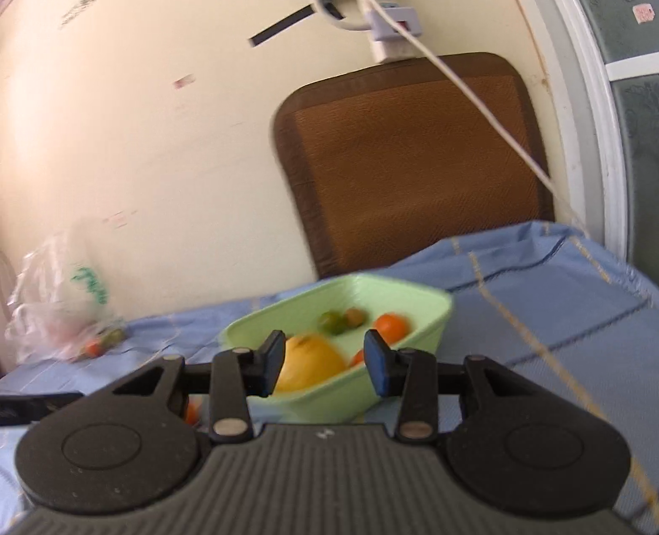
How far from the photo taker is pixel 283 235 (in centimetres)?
46.1

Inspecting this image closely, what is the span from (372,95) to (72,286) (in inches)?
24.70

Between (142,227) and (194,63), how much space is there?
28.9 cm

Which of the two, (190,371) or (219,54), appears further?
(219,54)

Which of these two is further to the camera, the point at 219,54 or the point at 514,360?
the point at 219,54

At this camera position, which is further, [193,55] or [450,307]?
[193,55]

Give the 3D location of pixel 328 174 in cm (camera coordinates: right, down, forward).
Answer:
(-0.1, -12.3, 40.5)

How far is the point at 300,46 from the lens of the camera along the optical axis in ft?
1.206

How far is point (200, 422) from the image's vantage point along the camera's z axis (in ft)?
0.752

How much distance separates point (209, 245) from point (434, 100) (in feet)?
1.302

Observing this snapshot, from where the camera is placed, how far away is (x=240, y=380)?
3.01 inches

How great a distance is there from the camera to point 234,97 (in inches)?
15.69

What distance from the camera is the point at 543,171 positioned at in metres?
0.384

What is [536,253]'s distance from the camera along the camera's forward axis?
36.1 centimetres

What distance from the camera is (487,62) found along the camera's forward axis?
0.337 metres

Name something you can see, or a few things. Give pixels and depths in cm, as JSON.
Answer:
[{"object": "large yellow fruit", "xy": [309, 363], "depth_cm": 21.4}, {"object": "green fruit", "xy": [332, 322], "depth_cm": 34.0}, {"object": "orange fruit", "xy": [391, 327], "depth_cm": 28.5}]

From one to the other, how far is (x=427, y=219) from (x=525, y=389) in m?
0.374

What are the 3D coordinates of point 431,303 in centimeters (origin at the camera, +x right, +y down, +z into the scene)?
(8.9, 3.2, 26.4)
